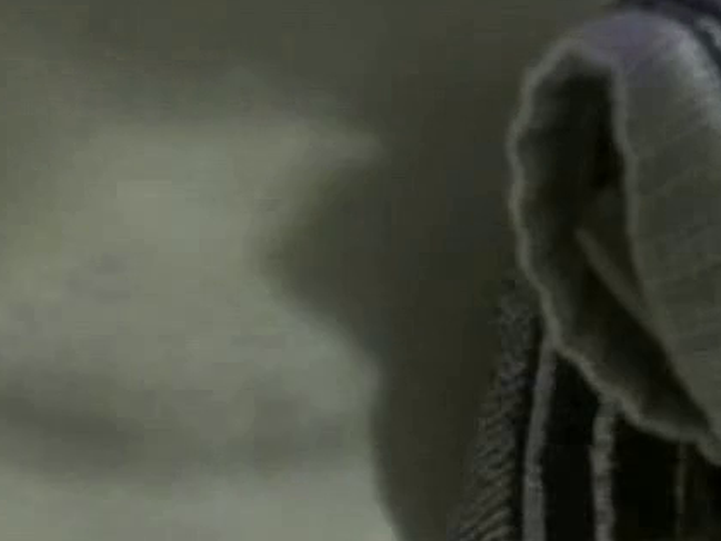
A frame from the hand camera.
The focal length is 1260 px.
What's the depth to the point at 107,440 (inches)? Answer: ~11.9 in
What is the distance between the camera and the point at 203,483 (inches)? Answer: ~11.9 in
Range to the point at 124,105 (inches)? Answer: ~11.5 in
